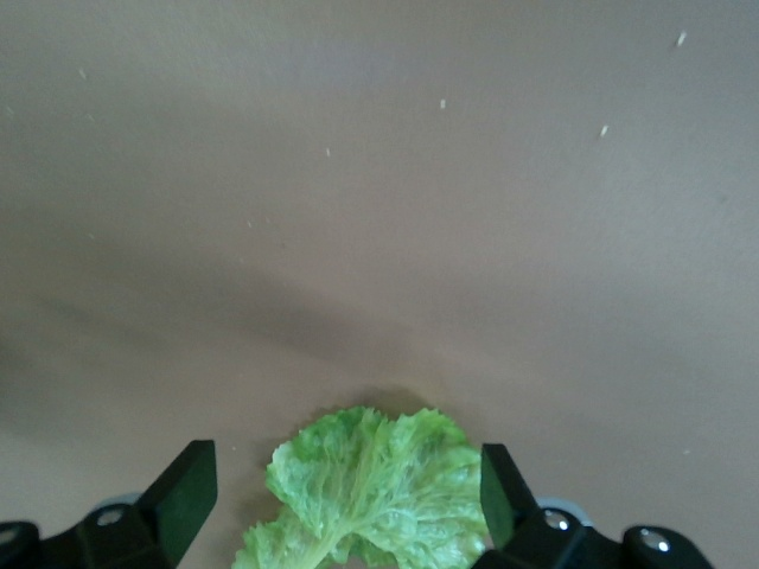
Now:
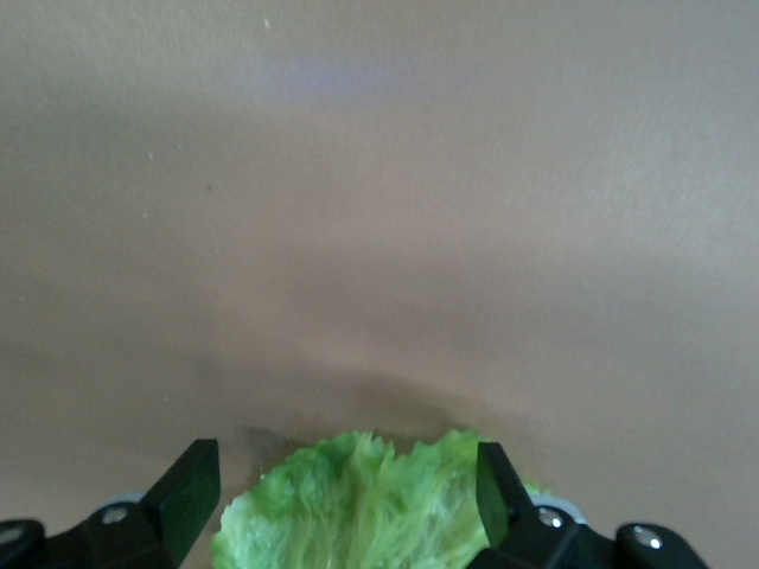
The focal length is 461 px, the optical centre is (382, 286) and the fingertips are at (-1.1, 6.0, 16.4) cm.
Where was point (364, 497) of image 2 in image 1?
[366, 449]
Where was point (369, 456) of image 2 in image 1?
[371, 423]
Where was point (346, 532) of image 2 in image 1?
[352, 472]
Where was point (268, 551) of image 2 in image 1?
[300, 481]
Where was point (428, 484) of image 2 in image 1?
[408, 443]
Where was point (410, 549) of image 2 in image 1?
[393, 484]
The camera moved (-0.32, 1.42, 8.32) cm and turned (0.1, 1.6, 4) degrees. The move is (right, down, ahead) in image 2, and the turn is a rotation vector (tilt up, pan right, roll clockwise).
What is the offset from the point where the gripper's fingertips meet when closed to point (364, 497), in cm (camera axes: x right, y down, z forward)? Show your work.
In image 1: (366, 449)
Lens distortion: small
With the camera's turn undone = (366, 449) rotated by (-0.1, -1.6, -4) degrees = (365, 451)
Disparity in y = 451 - 497 = -46 px
Pixels from centre = 451 - 286 = 165 px
Depth = (focal length * move down - pixels from centre * move ahead) / disparity = (461 * 1.42 - 165 * 8.32) / (-46) = (654.62 - 1372.8) / (-46) = -718.18 / (-46) = 15.6 cm
Right of the camera = (x - centre x) * depth / focal length = (364 - 382) * 15.6 / 461 = -0.6 cm
Down from the camera = (y - centre y) * depth / focal length = (497 - 286) * 15.6 / 461 = 7.1 cm
Offset = (right, down, depth) - fingertips = (-0.6, 7.1, 15.6) - (-1.1, 6.0, 16.4) = (0.5, 1.1, -0.8) cm
If I closed now, would that point be between the fingertips? maybe
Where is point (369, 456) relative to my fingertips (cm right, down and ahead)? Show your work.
In image 1: (371, 423)
Lens distortion: small
With the camera's turn undone = (371, 423) rotated by (-0.1, -1.6, -4) degrees = (368, 425)
Disparity in y = 425 - 456 = -31 px
Pixels from centre = 425 - 286 = 139 px
Depth = (focal length * move down - pixels from centre * move ahead) / disparity = (461 * 1.42 - 139 * 8.32) / (-31) = (654.62 - 1156.48) / (-31) = -501.86 / (-31) = 16.2 cm
Right of the camera = (x - centre x) * depth / focal length = (369 - 382) * 16.2 / 461 = -0.5 cm
Down from the camera = (y - centre y) * depth / focal length = (456 - 286) * 16.2 / 461 = 6.0 cm
Offset = (right, down, depth) - fingertips = (-0.5, 6.0, 16.2) - (-1.1, 6.0, 16.4) = (0.6, 0.0, -0.2) cm
If I closed now, would that point be between the fingertips? yes
